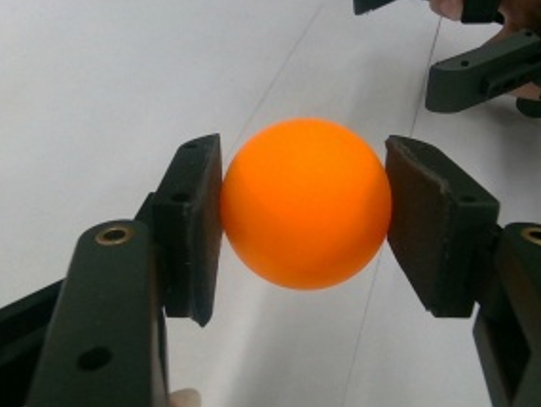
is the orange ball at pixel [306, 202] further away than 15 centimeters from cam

no

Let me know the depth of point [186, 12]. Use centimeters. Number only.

29.7

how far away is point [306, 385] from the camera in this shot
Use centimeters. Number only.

16.2

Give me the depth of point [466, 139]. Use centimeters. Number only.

26.3

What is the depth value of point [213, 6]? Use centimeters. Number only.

30.7

